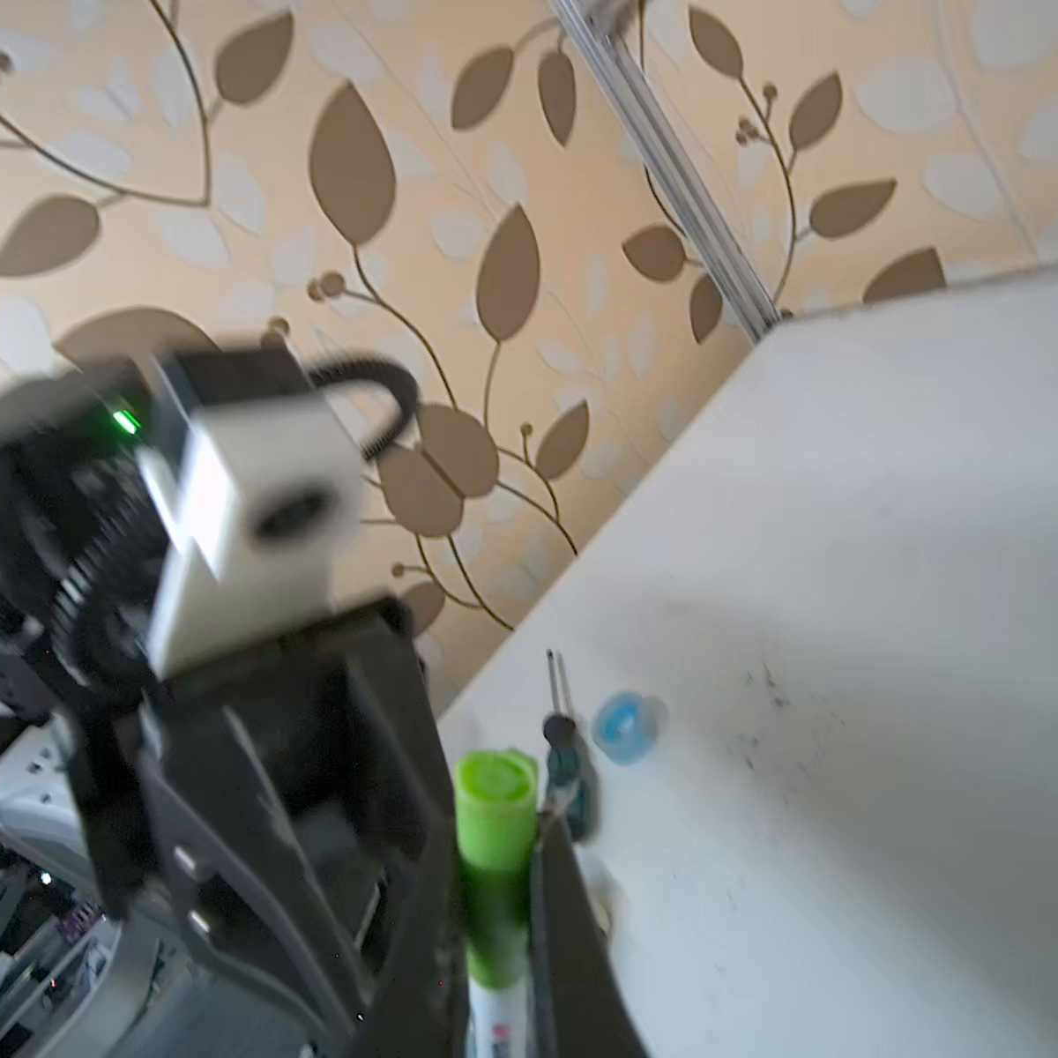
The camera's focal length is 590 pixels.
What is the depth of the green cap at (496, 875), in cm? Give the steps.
Physical span: about 3.4 cm
Edge pixels: (496, 751), (496, 988)
Apparent span = 988 - 751 = 237 px
Depth = focal length * physical span / apparent span = 590 * 3.4 / 237 = 8.5 cm
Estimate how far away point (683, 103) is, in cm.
71.8
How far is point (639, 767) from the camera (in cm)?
44.3
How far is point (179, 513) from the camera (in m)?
0.128
